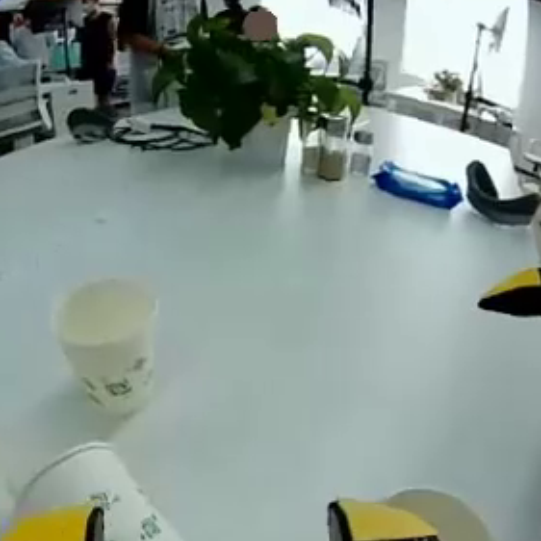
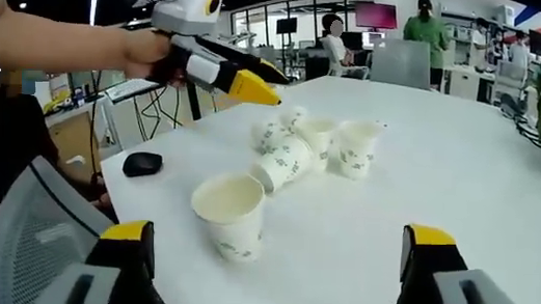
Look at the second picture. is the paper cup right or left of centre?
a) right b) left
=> a)
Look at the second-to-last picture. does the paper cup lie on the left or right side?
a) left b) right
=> a)
